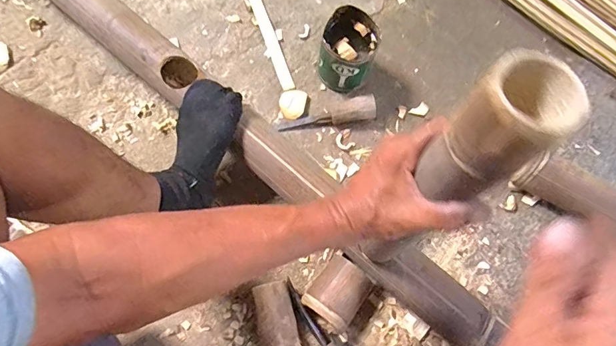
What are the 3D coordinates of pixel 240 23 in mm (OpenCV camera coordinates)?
(-130, -290, 807)

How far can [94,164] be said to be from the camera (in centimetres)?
43.2

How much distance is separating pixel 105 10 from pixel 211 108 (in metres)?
0.261

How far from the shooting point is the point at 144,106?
754mm

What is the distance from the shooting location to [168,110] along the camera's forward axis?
75.5 cm

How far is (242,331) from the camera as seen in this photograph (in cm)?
64.0

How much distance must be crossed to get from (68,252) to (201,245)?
88mm

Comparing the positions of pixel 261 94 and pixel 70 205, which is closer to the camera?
pixel 70 205

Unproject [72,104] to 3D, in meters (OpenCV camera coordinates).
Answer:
(-0.419, -0.121, 0.752)

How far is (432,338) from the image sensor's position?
643 millimetres

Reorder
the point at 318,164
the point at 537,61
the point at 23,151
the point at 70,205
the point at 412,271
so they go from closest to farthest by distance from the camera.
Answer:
the point at 537,61 → the point at 23,151 → the point at 70,205 → the point at 412,271 → the point at 318,164

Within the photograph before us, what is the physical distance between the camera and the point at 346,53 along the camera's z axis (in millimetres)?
698

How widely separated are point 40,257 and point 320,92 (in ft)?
1.874

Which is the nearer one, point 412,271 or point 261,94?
point 412,271

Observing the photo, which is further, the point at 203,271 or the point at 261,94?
the point at 261,94

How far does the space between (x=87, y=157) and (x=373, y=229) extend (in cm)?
29.5

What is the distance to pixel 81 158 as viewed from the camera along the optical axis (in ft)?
1.363

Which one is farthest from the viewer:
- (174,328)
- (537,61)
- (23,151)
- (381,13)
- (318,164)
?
(381,13)

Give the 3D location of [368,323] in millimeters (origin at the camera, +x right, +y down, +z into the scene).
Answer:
(98, 241, 651)

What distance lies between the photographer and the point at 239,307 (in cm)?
65.1

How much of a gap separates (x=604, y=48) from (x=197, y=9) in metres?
0.812

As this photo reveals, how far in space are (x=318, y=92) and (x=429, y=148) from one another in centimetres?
46.6

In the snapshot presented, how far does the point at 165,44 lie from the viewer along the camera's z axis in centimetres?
66.9
